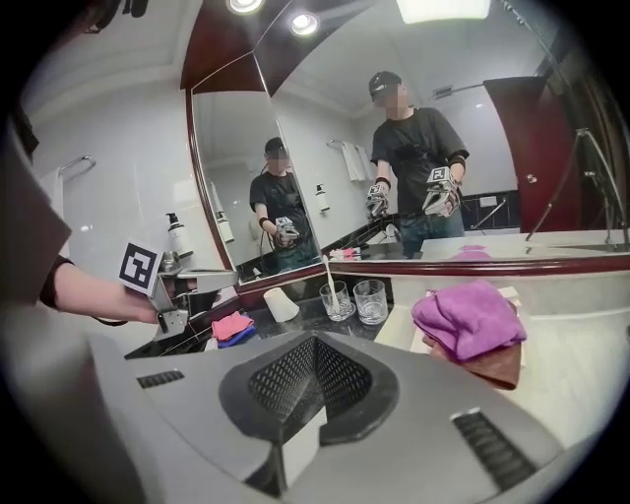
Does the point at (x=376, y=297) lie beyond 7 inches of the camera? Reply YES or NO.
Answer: YES
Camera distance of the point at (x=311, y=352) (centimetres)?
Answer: 9.5 centimetres
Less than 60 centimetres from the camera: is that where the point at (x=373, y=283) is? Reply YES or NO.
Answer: YES
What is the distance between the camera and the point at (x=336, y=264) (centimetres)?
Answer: 48.0 centimetres
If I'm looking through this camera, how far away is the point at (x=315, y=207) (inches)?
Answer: 35.9 inches
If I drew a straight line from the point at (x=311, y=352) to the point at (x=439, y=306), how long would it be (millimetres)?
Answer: 235 millimetres
